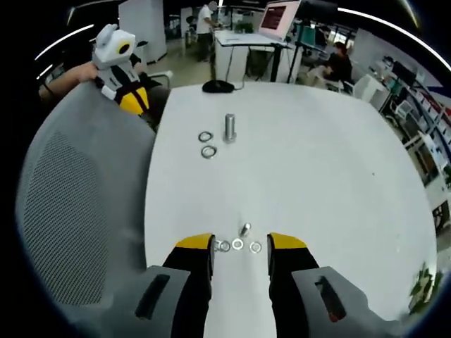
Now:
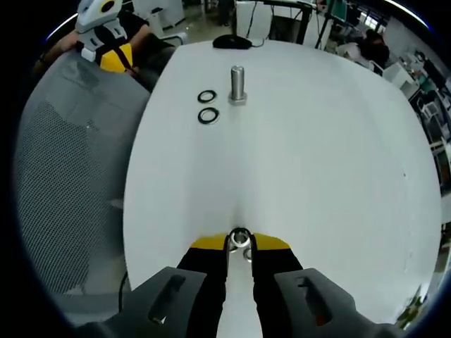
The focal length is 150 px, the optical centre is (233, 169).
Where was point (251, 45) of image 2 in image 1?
[234, 88]
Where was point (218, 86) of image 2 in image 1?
[212, 127]
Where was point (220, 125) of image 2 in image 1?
[219, 158]
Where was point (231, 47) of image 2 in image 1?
[218, 91]
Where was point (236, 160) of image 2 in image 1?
[234, 183]
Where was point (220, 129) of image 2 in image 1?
[219, 161]
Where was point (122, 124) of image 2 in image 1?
[136, 158]
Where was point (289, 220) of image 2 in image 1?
[280, 221]
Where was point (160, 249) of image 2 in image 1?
hidden
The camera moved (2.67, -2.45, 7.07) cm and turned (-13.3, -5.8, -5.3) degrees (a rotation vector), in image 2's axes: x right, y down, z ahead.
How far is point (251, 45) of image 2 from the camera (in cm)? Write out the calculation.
In image 1: (234, 88)
Lens distortion: too large to triangulate
Depth by eye: about 31.6 cm
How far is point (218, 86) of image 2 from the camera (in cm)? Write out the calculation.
In image 1: (212, 127)
Lens distortion: too large to triangulate
Depth by eye: about 25.7 cm
